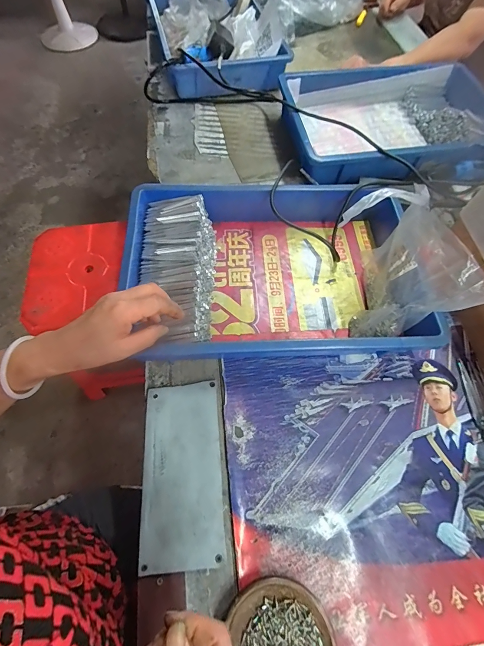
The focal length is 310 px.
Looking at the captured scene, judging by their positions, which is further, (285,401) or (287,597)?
(285,401)

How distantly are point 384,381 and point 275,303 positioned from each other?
7.63 inches

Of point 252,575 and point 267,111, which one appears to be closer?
point 252,575

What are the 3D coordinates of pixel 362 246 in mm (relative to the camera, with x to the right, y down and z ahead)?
(214, -137, 543)

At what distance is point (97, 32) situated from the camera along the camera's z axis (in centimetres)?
179.1

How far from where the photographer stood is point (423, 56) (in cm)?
70.3

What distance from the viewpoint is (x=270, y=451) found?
40.8 cm

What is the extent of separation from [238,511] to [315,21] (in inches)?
46.93

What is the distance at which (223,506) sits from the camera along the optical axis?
381 millimetres

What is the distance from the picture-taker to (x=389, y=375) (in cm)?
45.5

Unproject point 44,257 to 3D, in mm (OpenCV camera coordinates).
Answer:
(-460, -153, 704)

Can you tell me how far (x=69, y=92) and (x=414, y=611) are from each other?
2342 mm

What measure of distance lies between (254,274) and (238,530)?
1.140 ft

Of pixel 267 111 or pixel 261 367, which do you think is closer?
pixel 261 367

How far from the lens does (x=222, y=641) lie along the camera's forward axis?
235 mm

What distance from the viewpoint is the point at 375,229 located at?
0.564 meters

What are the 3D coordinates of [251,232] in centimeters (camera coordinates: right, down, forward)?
(1.8, -16.2, 54.4)

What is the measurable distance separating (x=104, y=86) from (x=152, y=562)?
7.016 ft

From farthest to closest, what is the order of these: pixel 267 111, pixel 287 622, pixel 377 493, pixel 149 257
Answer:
pixel 267 111, pixel 149 257, pixel 377 493, pixel 287 622

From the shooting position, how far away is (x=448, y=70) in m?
0.662

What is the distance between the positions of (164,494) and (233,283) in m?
0.304

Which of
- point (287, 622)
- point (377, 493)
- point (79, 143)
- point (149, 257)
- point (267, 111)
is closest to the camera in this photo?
point (287, 622)

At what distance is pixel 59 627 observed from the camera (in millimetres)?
237
